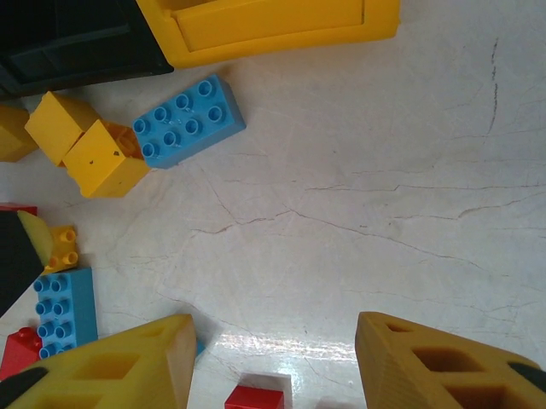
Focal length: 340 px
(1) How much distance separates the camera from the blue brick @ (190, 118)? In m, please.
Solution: 0.192
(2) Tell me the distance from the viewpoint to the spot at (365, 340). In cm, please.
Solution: 8.5
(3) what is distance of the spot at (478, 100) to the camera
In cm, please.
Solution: 17.0
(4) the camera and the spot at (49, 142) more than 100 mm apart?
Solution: Yes
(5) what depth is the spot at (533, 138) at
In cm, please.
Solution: 16.4
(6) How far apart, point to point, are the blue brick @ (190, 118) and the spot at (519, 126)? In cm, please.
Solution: 17.2
